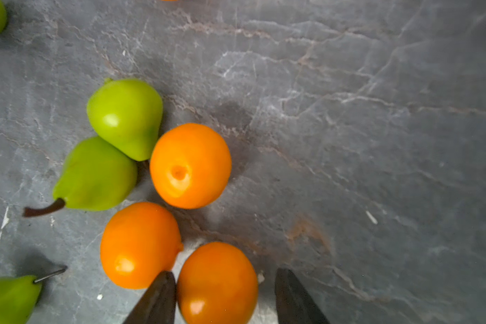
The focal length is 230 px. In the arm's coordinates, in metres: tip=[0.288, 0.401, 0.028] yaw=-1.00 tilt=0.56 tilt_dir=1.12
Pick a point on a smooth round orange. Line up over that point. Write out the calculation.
Smooth round orange: pixel (142, 244)
Where the gripper would land: (221, 282)
Offset right in the picture ≈ -0.028 m
Offset up in the picture ≈ 0.016 m
Picture right, in the arm's axes = (cos(yaw), sin(yaw)) = (cos(-1.00), sin(-1.00)) = (0.540, -0.841)
Picture up, in the arm's axes = (-sin(yaw), cos(yaw)) = (0.841, 0.540)
Move = offset right × picture right + offset up × picture up = -0.028 × (0.540, -0.841) + 0.016 × (0.841, 0.540) = (-0.002, 0.032) m
Goal = tip + move = (0.288, 0.401) + (-0.002, 0.032) = (0.286, 0.433) m
Length of the move = √((-0.002)² + 0.032²) = 0.032 m
Lined up before the move (within 0.02 m)? 0.032 ≥ 0.02, so no
